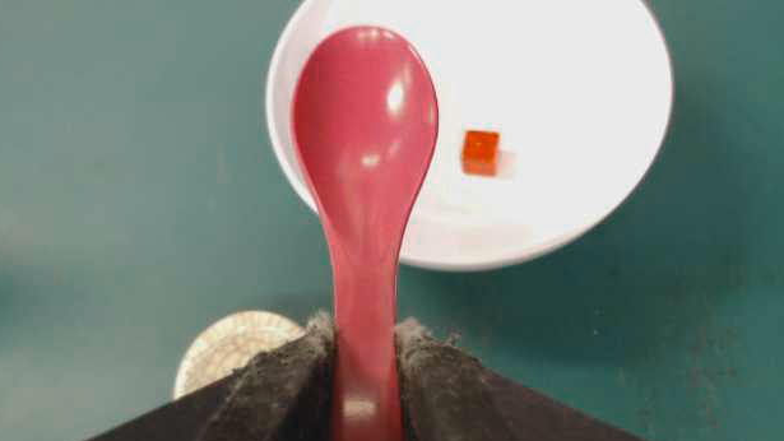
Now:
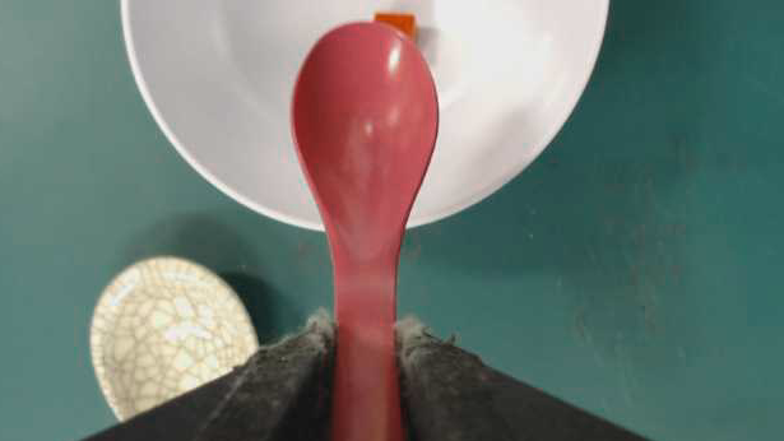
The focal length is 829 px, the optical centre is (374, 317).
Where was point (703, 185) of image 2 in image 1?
[754, 299]
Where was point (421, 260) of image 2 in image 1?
[490, 346]
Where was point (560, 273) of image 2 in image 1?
[622, 367]
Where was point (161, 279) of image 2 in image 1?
[248, 329]
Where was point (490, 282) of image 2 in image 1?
[555, 370]
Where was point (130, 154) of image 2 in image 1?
[233, 238]
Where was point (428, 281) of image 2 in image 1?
[496, 365]
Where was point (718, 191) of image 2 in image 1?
[769, 305]
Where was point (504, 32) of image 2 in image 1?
[575, 152]
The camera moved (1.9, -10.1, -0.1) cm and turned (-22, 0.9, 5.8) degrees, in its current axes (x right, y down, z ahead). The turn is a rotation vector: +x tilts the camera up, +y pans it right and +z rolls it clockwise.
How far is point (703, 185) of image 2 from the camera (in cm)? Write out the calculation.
Same point in image 1: (754, 299)
Lens distortion: small
Without the rotation = (754, 299) rotated by (22, -0.9, -5.8) degrees = (753, -80)
Shift in y = -80 - 185 = -265 px
Pixels from centre = -80 - 317 = -397 px
Depth = (focal length * move down - pixels from centre * move ahead) / shift = (829 * (-10.1) - (-397) * (-0.1)) / (-265) = (-8372.9 - 39.7) / (-265) = -8412.6 / (-265) = 31.7 cm
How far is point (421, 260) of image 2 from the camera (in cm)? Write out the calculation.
Same point in image 1: (490, 346)
Lens distortion: small
Without the rotation = (490, 346) rotated by (22, -0.9, -5.8) degrees = (469, 4)
Shift in y = 4 - 260 = -256 px
Pixels from centre = 4 - 317 = -313 px
Depth = (focal length * move down - pixels from centre * move ahead) / shift = (829 * (-10.1) - (-313) * (-0.1)) / (-256) = (-8372.9 - 31.3) / (-256) = -8404.2 / (-256) = 32.8 cm
